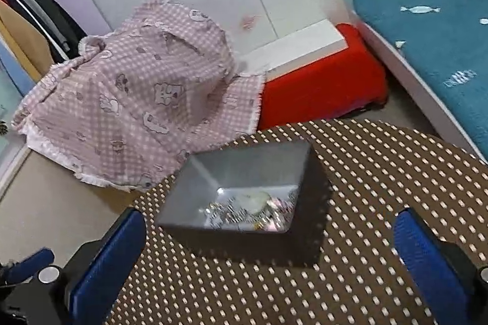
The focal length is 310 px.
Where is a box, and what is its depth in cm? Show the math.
Location: (274, 169)
Edges: (237, 260), (252, 145)
Apparent span = √((252 − 237)² + (260 − 145)²) = 116 px
Physical span ≈ 11.0 cm
Depth = focal length × physical span ÷ apparent span = 310 × 11.0 ÷ 116 = 29.4 cm
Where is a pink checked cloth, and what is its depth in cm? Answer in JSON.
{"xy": [154, 92], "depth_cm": 93.3}
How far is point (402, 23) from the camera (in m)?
1.040
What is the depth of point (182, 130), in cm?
101.5
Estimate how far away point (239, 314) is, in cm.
23.6
